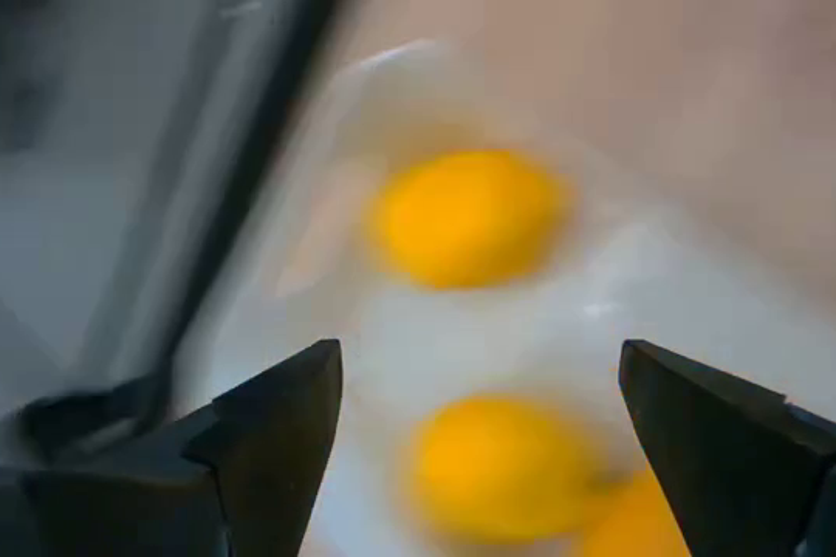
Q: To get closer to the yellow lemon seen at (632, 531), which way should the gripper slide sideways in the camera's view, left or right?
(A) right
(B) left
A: A
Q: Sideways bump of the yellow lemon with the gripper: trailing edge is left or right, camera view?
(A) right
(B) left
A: B
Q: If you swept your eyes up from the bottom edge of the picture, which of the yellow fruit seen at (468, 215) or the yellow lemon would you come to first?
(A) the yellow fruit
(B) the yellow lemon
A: B
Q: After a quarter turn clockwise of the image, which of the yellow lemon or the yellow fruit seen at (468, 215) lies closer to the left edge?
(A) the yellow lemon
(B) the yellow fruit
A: A
